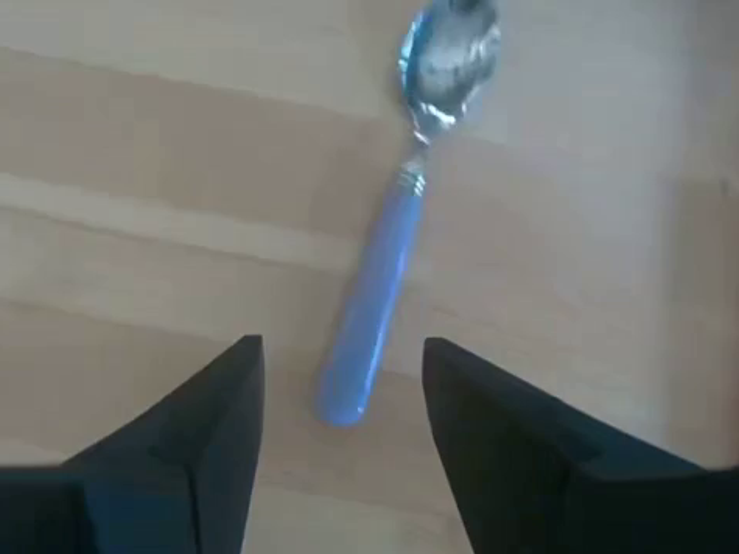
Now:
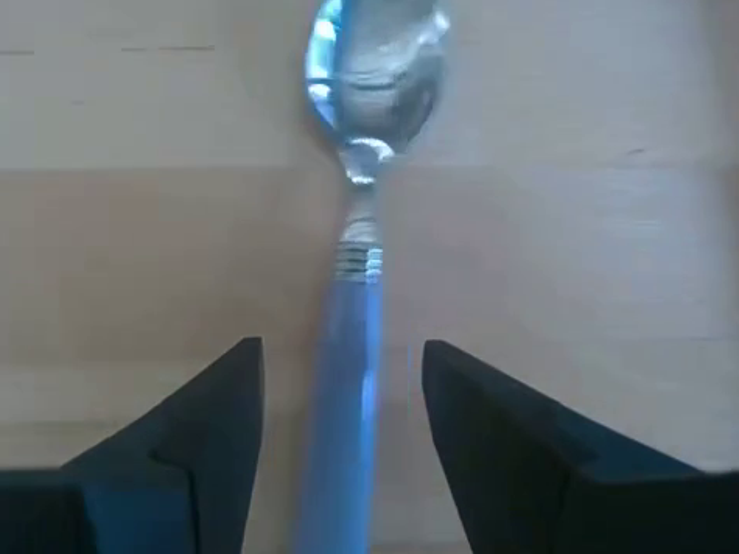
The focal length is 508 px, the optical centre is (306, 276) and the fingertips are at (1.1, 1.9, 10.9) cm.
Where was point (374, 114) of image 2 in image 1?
[438, 90]
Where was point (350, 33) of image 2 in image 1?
[431, 30]
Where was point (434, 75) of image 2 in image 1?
[485, 69]
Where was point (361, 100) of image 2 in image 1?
[430, 78]
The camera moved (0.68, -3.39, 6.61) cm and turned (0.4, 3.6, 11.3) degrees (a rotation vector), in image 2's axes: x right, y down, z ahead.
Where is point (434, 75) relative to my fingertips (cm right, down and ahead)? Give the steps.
Match in image 1: (485, 69)
Lens distortion: small
Without the rotation = (485, 69) rotated by (-0.4, -3.6, -11.3) degrees = (407, 49)
Shift in x = 407 − 434 = -27 px
Pixels from centre = 407 − 306 = 101 px
Depth = (focal length × move right − pixels from centre × move ahead) / shift = (508 × 0.68 − 101 × 6.61) / (-27) = (345.44 − 667.61) / (-27) = -322.17 / (-27) = 11.9 cm
Right of the camera = (x − centre x) × depth / focal length = (434 − 306) × 11.9 / 508 = 3.0 cm
Down from the camera = (y − centre y) × depth / focal length = (75 − 276) × 11.9 / 508 = -4.7 cm
From the fingertips = (right, down, depth) − fingertips = (3.0, -4.7, 11.9) − (1.1, 1.9, 10.9) = (1.9, -6.6, 1.0) cm
If I closed now, would that point be between the fingertips? no
